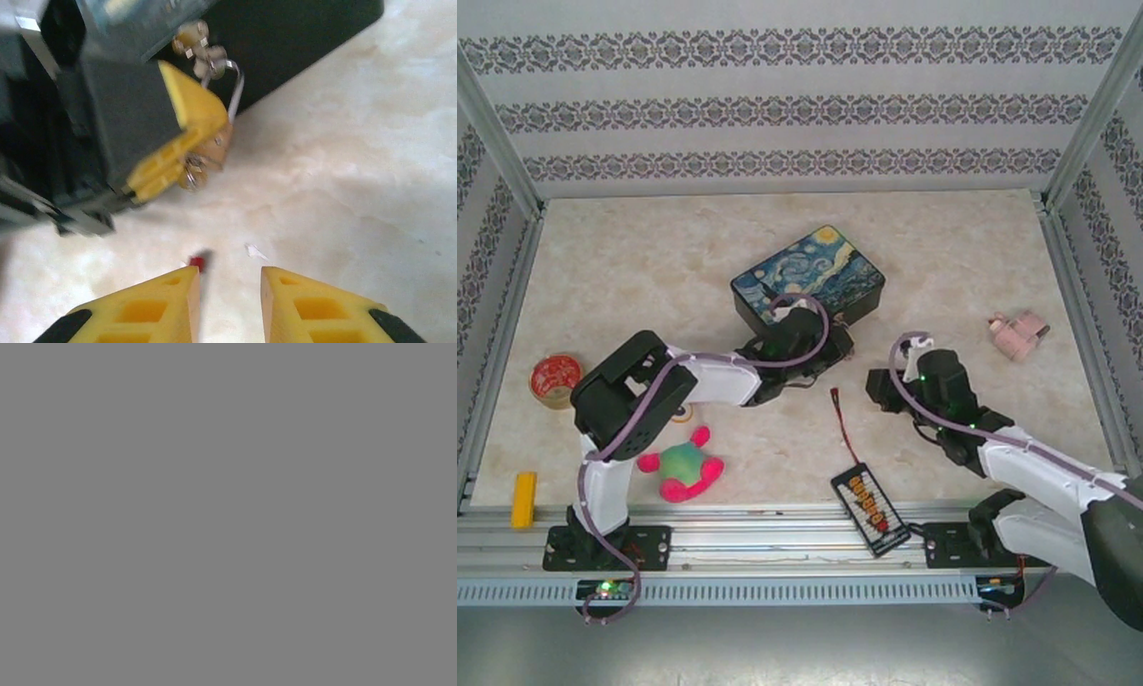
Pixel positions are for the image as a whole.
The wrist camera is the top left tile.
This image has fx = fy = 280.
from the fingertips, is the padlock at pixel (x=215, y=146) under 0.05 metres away no
